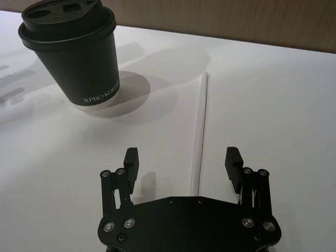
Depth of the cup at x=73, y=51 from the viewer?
approximately 18.1 centimetres
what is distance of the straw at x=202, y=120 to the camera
approximately 23.5 centimetres
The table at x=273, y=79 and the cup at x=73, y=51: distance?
approximately 24.8 centimetres
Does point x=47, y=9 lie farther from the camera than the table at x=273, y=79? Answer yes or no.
no
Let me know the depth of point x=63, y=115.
approximately 24.8 centimetres
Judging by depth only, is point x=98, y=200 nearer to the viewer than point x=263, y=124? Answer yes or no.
yes
